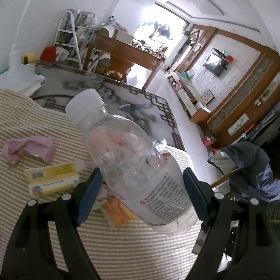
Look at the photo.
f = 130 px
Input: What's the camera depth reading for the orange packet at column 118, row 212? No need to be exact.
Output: Approximately 0.23 meters.
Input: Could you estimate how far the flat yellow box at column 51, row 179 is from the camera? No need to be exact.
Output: Approximately 0.21 meters.
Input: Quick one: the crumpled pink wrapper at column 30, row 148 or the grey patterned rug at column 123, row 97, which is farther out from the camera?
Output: The grey patterned rug.
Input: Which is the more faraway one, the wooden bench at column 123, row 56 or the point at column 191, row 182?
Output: The wooden bench at column 123, row 56.
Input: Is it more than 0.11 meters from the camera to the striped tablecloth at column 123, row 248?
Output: Yes.
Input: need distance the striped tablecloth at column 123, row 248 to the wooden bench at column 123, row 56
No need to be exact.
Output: Approximately 0.76 meters.
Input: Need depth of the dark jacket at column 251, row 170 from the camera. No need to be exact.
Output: Approximately 0.51 meters.
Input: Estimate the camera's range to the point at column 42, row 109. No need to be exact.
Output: Approximately 0.31 meters.
